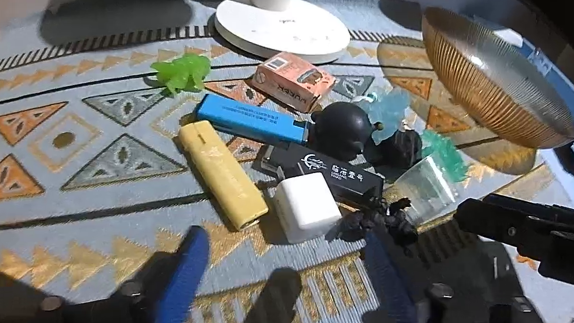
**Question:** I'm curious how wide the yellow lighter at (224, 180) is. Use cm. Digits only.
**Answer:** 2.5

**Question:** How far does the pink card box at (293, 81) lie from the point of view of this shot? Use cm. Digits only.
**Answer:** 22.7

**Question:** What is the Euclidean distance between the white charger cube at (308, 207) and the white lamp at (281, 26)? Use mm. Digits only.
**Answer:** 221

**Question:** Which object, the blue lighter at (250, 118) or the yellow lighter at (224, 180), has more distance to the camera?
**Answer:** blue lighter

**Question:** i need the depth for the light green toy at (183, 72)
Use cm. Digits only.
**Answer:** 21.3

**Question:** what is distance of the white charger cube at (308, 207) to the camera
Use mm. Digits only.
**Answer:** 148

